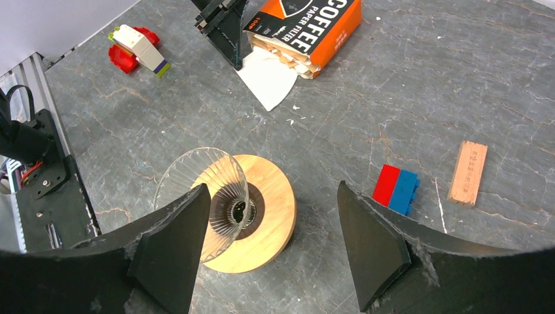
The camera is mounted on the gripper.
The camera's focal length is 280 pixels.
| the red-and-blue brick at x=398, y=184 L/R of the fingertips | right |
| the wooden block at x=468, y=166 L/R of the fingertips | right |
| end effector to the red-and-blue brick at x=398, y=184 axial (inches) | 4 |
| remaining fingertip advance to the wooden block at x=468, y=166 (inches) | 4 |
